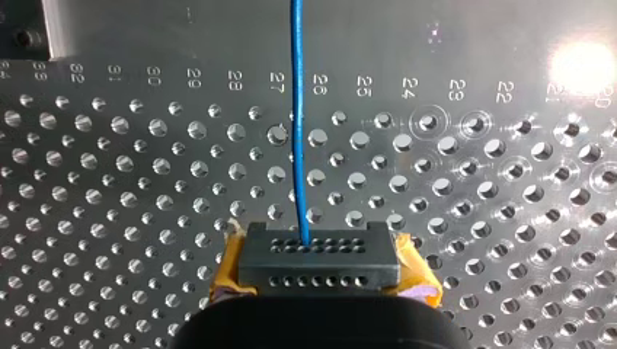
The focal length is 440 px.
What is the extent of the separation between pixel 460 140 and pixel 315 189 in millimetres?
72

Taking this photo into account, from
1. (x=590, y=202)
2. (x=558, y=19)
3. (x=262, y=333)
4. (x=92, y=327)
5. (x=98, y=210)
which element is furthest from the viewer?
(x=92, y=327)

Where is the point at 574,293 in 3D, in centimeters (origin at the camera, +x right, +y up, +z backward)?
(12.9, -5.2, -21.5)

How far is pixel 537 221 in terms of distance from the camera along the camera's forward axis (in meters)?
0.206

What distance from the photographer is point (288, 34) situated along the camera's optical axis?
0.194m

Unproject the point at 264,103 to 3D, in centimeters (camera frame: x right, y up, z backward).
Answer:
(-2.2, 3.9, -20.6)

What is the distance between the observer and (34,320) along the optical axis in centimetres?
27.3

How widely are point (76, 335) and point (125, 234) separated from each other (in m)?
0.083

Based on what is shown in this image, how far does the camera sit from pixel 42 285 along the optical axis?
10.40 inches

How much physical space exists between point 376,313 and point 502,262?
16.2 cm

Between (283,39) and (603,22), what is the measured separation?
0.131 m

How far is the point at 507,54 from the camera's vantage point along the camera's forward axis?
0.605 feet

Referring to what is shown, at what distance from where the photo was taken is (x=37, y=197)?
0.795 feet

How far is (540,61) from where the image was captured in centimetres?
18.3

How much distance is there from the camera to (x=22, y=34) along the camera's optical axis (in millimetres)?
207

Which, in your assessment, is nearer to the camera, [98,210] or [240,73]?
[240,73]

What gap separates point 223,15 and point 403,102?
3.52 inches

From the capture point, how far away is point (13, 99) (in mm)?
225

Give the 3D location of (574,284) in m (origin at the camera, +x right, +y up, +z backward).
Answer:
(0.128, -0.047, -0.213)

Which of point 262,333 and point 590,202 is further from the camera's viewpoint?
point 590,202

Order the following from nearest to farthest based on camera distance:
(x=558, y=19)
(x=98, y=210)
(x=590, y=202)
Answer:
(x=558, y=19) < (x=590, y=202) < (x=98, y=210)

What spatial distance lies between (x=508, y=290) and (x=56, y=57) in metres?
0.250

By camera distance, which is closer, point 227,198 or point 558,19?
point 558,19
